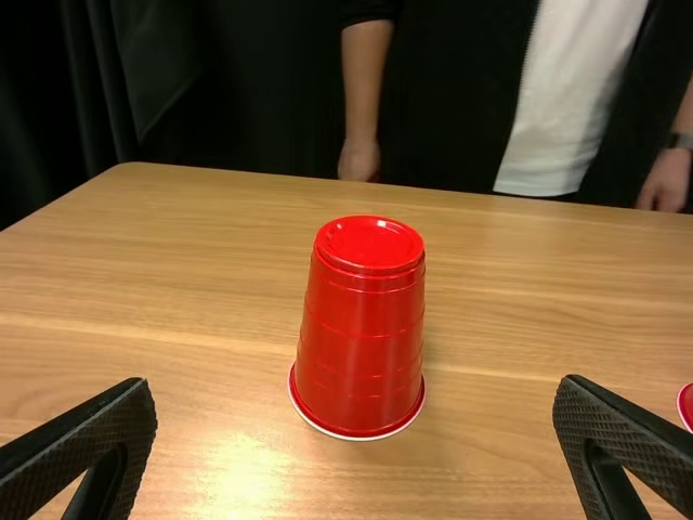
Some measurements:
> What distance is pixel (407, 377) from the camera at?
254 mm
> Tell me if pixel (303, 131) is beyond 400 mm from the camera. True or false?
true
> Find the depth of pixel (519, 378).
308 mm
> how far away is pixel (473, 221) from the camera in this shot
528 mm
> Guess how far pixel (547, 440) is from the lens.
265 mm
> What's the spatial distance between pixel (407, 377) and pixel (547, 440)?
100 mm
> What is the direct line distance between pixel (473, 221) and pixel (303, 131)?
284 mm
